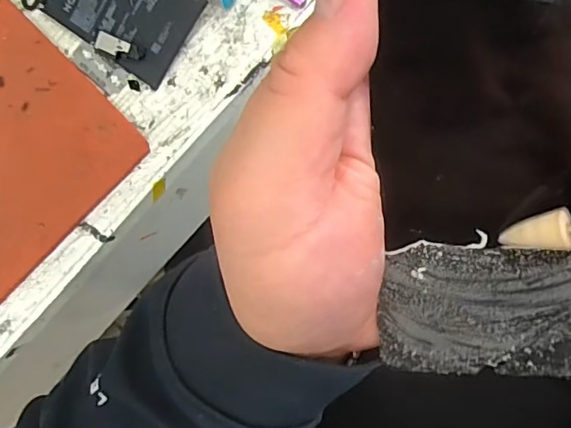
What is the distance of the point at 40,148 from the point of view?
0.338 metres

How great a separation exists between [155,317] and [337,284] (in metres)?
0.092

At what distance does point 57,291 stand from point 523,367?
28.9 centimetres

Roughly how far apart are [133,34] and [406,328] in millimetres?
265

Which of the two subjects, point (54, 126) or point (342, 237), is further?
point (54, 126)

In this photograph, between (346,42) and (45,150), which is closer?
(346,42)

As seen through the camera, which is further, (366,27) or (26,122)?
(26,122)

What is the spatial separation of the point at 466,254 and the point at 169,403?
116 mm

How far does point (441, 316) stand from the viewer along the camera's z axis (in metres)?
0.158

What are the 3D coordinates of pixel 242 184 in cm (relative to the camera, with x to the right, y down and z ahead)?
(-1.0, -0.7, 12.2)

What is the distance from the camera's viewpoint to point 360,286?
13.5cm

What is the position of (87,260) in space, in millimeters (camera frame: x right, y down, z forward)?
(-126, 30, 339)

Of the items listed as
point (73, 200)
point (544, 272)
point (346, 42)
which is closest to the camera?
point (346, 42)

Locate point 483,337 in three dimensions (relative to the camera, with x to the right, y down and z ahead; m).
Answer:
(0.064, 0.040, 0.158)

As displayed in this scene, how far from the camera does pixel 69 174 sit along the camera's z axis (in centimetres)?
33.4

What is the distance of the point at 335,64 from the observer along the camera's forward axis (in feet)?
0.368

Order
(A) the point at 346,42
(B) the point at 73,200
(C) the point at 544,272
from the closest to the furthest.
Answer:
(A) the point at 346,42 → (C) the point at 544,272 → (B) the point at 73,200

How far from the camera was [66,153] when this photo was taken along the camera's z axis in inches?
13.09

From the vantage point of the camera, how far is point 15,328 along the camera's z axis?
0.345m

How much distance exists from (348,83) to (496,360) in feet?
0.348

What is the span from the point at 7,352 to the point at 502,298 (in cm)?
32.0

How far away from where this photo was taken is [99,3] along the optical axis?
335 mm

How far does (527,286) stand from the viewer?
5.75 inches
